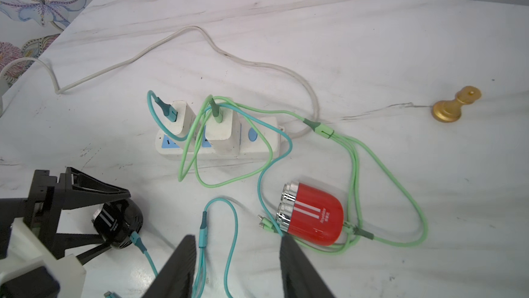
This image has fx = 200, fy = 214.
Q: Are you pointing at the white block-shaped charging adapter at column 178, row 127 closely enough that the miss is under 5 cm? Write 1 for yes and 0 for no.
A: 0
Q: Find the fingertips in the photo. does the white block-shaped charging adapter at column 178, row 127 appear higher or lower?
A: Higher.
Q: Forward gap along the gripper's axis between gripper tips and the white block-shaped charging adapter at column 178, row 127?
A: 0.159 m.
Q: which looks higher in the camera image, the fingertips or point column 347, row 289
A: The fingertips.
